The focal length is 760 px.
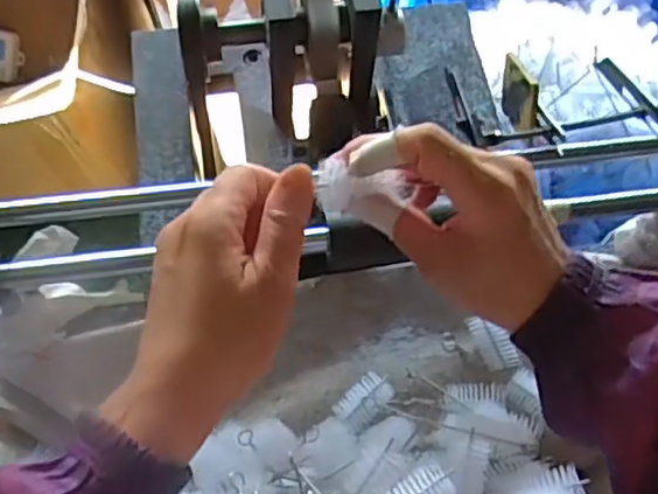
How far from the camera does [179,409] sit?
29.9cm

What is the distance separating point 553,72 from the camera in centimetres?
89.4

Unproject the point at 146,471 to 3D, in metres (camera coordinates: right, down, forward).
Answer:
(-0.069, 0.085, 0.287)

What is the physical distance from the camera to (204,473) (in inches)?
18.54

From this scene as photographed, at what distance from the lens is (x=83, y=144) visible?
1.119 m

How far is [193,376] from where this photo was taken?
303mm

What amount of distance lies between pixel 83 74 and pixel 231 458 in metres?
0.750

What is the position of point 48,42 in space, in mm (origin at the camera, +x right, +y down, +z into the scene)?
(-463, -336, 1238)

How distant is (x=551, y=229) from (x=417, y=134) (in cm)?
8.2

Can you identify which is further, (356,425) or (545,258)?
(356,425)

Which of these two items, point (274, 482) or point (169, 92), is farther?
point (169, 92)

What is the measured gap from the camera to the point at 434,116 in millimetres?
664

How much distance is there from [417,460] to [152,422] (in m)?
0.224

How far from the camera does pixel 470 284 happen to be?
1.138 feet

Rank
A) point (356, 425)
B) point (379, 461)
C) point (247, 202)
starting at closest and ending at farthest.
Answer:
point (247, 202) → point (379, 461) → point (356, 425)

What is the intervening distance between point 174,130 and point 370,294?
0.739ft

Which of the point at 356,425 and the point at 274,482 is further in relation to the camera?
the point at 356,425

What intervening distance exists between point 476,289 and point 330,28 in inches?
11.58

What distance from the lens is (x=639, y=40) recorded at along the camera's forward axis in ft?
3.317

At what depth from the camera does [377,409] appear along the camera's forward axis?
1.736 feet

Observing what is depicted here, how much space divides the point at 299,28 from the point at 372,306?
0.216 metres

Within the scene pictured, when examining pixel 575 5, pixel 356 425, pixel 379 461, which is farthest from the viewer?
pixel 575 5

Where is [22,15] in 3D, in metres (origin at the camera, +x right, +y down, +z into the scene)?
(-0.500, -0.377, 1.226)
